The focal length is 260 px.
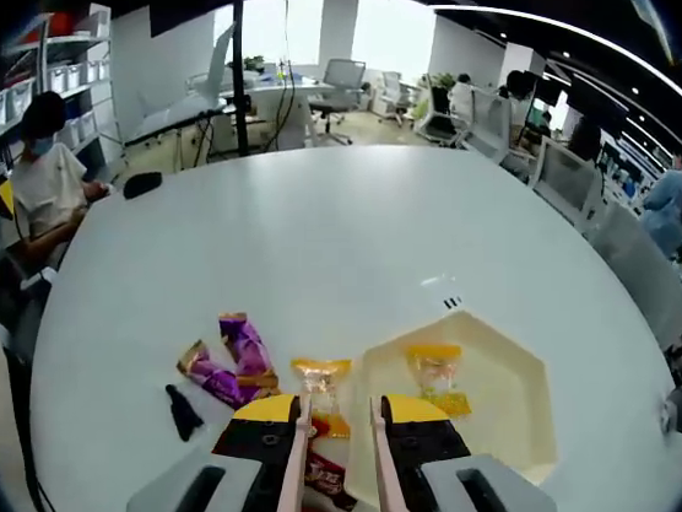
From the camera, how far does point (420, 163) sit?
591mm

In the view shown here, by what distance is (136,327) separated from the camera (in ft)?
0.71

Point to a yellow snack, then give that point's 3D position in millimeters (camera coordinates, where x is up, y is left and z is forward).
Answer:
[321,381], at (-102, 16, 194)

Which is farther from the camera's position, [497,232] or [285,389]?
[497,232]

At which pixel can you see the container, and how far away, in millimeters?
(503, 402), 186 millimeters

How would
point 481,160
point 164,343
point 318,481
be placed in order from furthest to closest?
1. point 481,160
2. point 164,343
3. point 318,481

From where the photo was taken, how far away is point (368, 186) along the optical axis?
469 millimetres

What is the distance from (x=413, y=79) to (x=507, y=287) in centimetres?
499.3

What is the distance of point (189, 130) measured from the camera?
10.519 ft

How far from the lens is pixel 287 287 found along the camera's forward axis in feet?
0.92

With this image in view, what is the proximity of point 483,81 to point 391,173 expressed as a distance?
19.961ft

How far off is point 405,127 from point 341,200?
13.165 feet

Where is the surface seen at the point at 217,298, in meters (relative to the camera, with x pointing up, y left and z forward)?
(-0.046, 0.136, 0.261)

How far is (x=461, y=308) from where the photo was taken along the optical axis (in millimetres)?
280

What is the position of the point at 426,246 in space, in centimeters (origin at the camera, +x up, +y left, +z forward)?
(1.5, -12.1, 35.7)

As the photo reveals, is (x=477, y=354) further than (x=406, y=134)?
No

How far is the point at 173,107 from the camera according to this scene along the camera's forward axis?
0.59 metres

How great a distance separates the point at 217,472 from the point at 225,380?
159 millimetres

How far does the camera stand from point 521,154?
1409mm
